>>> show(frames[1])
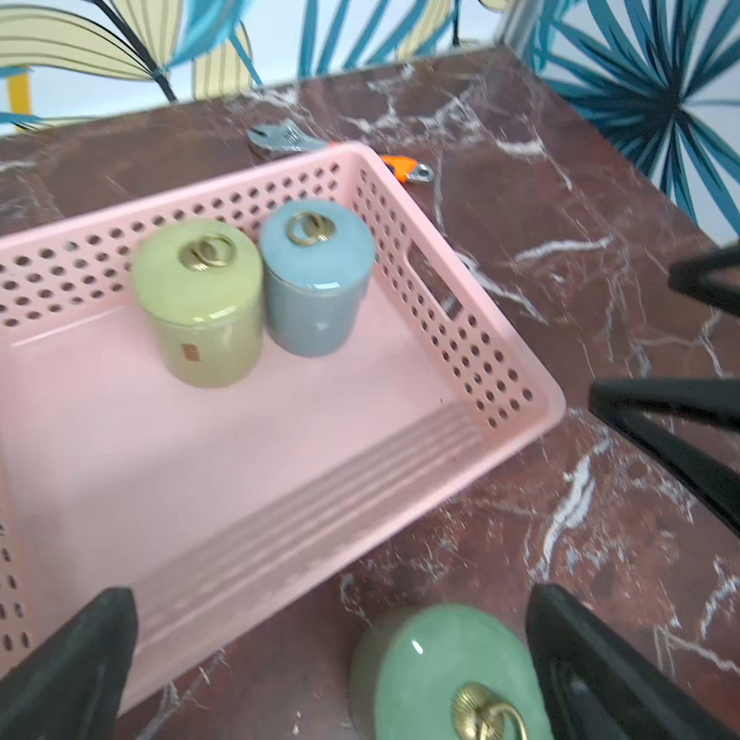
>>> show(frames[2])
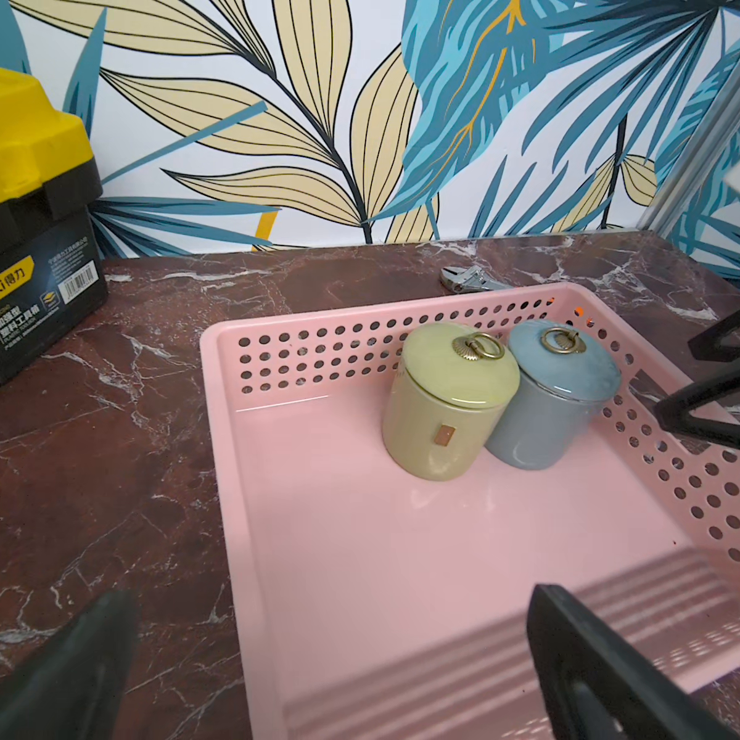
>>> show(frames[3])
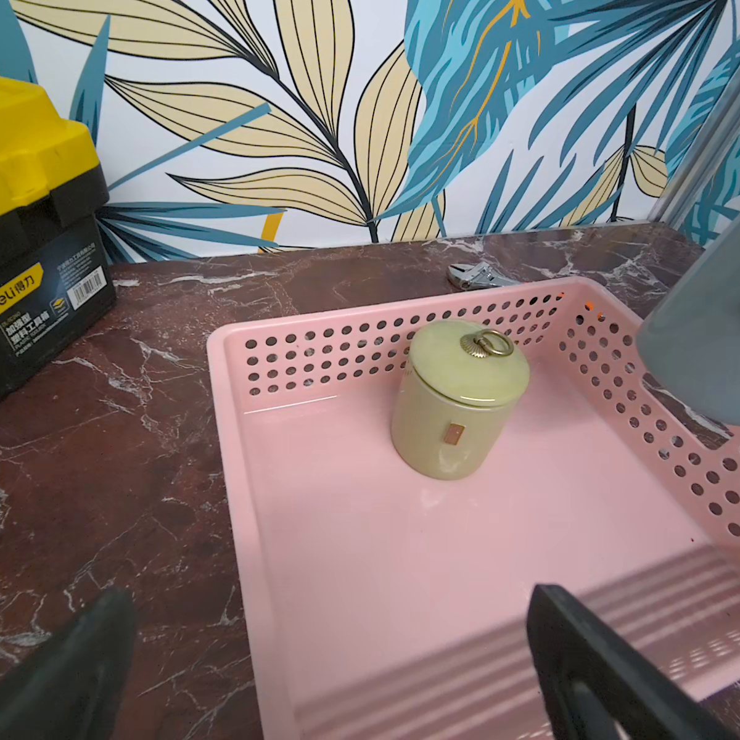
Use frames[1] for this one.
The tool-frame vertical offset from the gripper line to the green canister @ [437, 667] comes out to 10.3 cm down.
